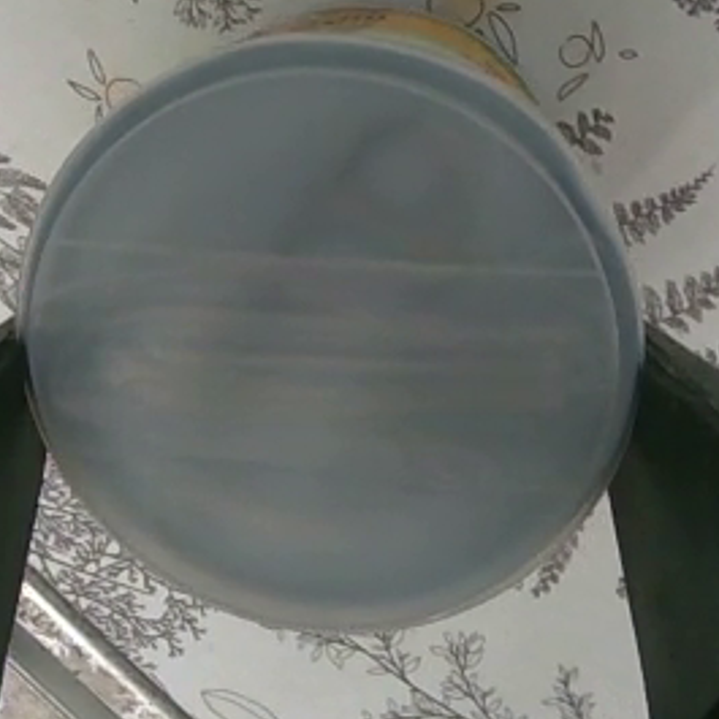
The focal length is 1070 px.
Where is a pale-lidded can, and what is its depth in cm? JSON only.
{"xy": [324, 275], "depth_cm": 12.2}
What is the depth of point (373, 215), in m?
0.12
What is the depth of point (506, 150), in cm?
11.8
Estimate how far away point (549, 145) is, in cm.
11.9
